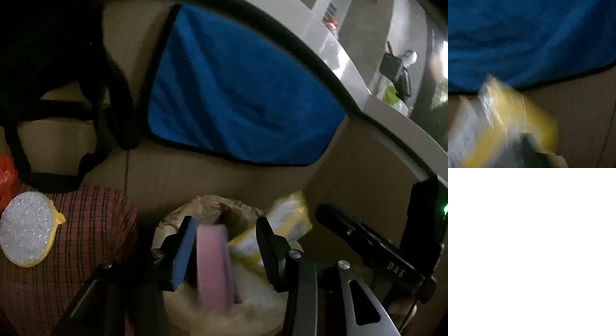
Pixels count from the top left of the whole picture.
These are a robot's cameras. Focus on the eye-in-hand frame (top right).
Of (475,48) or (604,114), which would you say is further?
(604,114)

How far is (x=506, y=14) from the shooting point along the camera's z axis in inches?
8.00

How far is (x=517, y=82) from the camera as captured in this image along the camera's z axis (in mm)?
246

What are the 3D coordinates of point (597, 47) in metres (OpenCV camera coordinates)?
(0.087, -0.046, 0.230)

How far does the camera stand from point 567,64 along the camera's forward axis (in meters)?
0.238

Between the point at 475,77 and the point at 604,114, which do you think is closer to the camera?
the point at 475,77

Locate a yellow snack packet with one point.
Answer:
[488,150]

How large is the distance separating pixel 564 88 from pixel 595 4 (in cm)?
12.4

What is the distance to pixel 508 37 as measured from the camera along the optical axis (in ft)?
0.709

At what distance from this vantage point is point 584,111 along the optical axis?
290 millimetres

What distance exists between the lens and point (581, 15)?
20.7 centimetres

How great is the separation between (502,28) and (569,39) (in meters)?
0.082

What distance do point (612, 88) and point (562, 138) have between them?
12.0cm

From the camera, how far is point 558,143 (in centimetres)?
31.9

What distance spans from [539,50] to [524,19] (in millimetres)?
42

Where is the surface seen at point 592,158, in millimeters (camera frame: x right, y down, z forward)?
(133, 148, 350)

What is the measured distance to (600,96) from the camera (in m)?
0.279

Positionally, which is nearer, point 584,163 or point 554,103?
point 554,103
